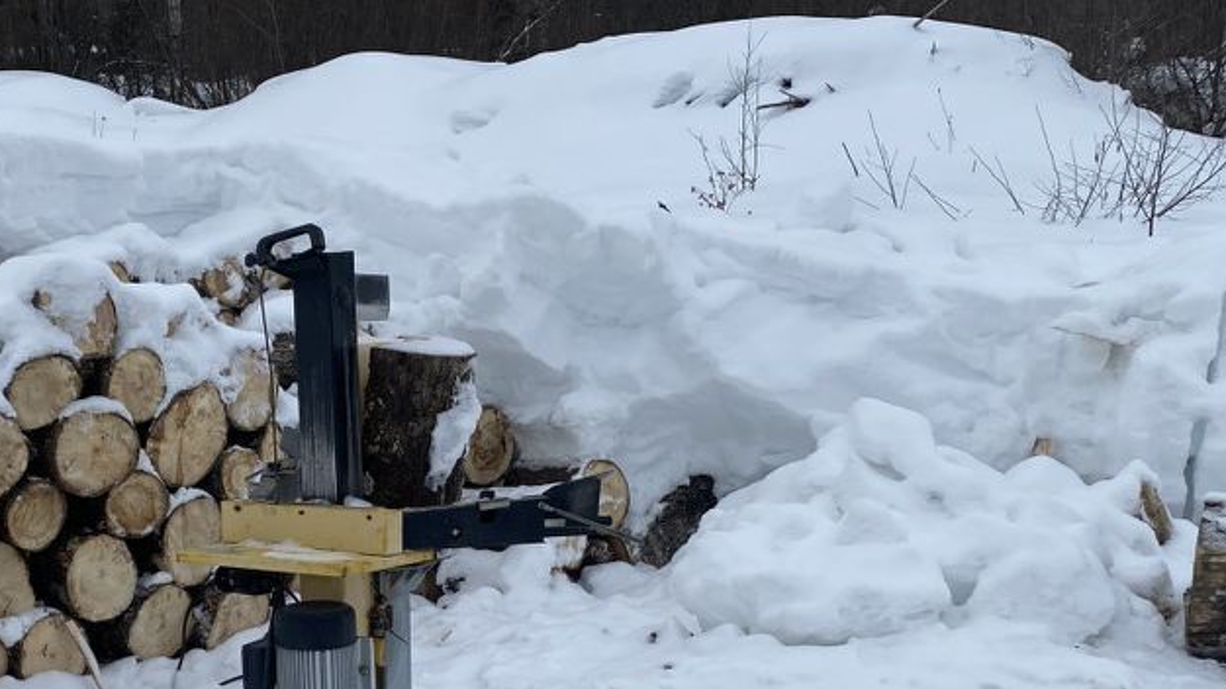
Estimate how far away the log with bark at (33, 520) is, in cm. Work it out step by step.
Opposite edges: (33, 477), (33, 553)
Actual span: about 25.9 cm
Apparent span = 553 - 477 = 76 px
Focal length: about 1440 px
Distance = focal length * actual span / apparent span = 1440 * 25.9 / 76 = 490.7 cm
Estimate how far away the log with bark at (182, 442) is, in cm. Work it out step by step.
Opposite edges: (188, 388), (187, 486)
Actual span: about 35.9 cm
Apparent span = sqrt((188 - 187)^2 + (486 - 388)^2) = 98 px
Distance = focal length * actual span / apparent span = 1440 * 35.9 / 98 = 527.5 cm
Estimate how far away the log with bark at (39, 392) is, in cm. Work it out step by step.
Opposite edges: (9, 406), (80, 372)
Actual span: about 26.6 cm
Apparent span = sqrt((80 - 9)^2 + (406 - 372)^2) = 79 px
Distance = focal length * actual span / apparent span = 1440 * 26.6 / 79 = 484.9 cm
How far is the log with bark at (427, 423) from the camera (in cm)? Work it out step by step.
Opposite edges: (419, 337), (419, 506)
Actual span: about 39.7 cm
Apparent span = 506 - 337 = 169 px
Distance = focal length * actual span / apparent span = 1440 * 39.7 / 169 = 338.3 cm
